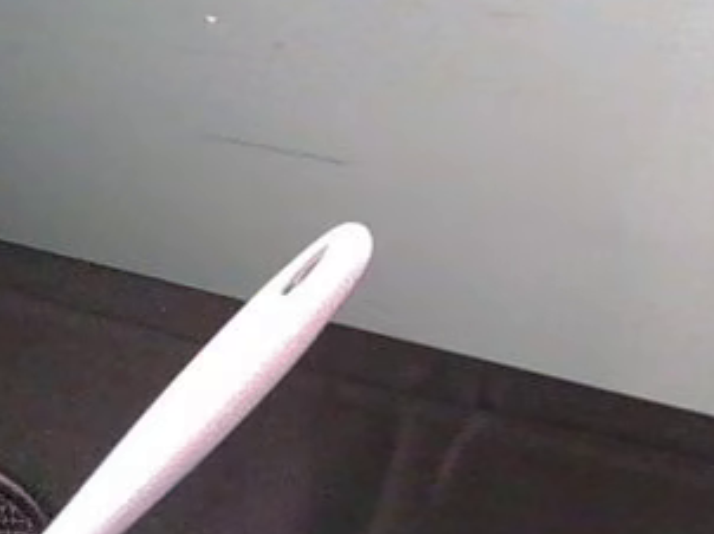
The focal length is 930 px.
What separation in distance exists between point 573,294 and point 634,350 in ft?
0.24

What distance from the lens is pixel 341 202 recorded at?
771 mm

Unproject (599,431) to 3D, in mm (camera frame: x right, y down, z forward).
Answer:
(100, 68, 374)

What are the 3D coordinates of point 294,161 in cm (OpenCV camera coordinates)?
(-4.8, -8.2, 76.7)

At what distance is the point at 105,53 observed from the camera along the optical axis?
77.6cm

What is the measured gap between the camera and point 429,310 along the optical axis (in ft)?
2.60

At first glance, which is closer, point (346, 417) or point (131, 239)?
point (346, 417)

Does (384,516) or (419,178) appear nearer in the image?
(384,516)

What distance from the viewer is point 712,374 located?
73.1 cm

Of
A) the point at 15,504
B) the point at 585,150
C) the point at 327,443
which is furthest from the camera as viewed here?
the point at 585,150

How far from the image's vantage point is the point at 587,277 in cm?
72.9

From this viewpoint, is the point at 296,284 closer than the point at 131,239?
Yes

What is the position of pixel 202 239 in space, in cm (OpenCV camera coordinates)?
(-13.1, -2.2, 83.4)

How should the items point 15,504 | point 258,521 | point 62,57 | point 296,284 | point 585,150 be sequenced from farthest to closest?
point 62,57
point 585,150
point 258,521
point 15,504
point 296,284

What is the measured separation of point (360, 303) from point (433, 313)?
0.214 ft

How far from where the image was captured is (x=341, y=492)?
0.34 meters

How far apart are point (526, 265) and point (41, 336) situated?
1.338ft

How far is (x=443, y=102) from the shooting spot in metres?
0.70

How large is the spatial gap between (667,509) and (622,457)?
2.9 cm

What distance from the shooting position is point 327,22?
702mm

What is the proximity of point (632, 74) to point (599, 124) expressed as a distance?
4.2cm

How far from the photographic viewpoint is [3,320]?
456mm

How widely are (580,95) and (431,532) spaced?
41.9cm
